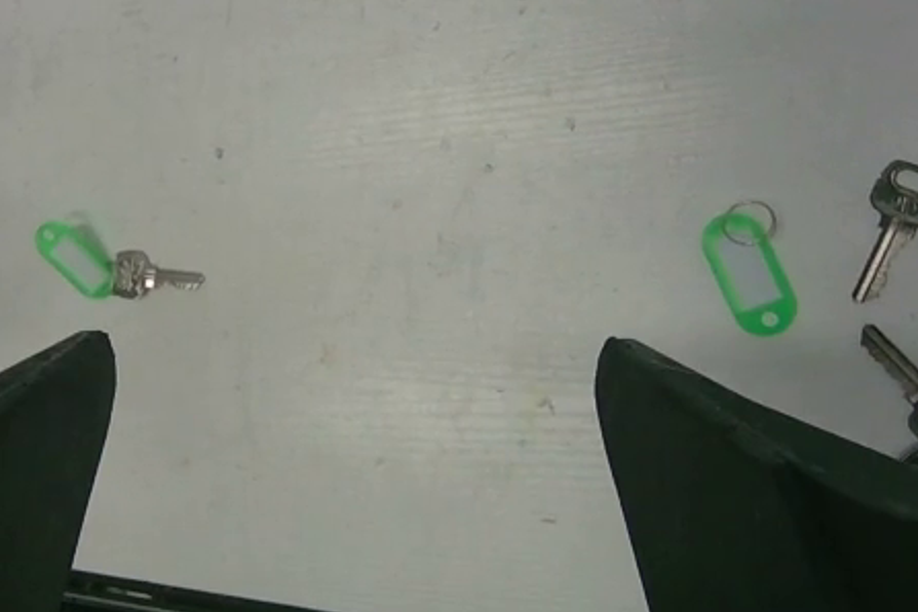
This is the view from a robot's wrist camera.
To reach the green tag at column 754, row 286, which way would the bare silver key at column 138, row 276 need to slide across the image, right or left?
Answer: right
Determine whether a 0.08 m forward translation of the gripper leaves the fingertips short of the point level with the bare silver key.
Answer: yep
